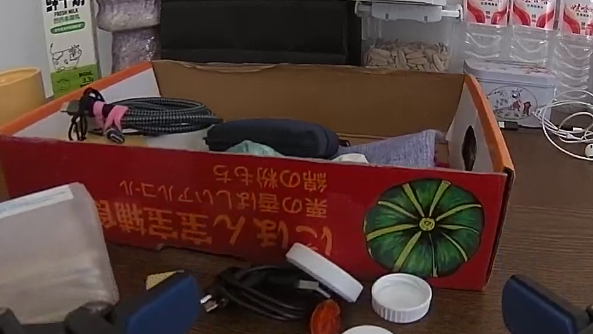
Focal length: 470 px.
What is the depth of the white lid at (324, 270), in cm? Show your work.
Real span: about 3.9 cm
Edges: (290, 247), (359, 294)
Span in pixels = sqrt((359 - 290)^2 + (294 - 247)^2) = 83 px
Distance = focal length * real span / span in pixels = 470 * 3.9 / 83 = 22.1 cm
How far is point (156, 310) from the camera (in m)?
0.098
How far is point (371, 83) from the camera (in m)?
0.436
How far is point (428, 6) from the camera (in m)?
0.481
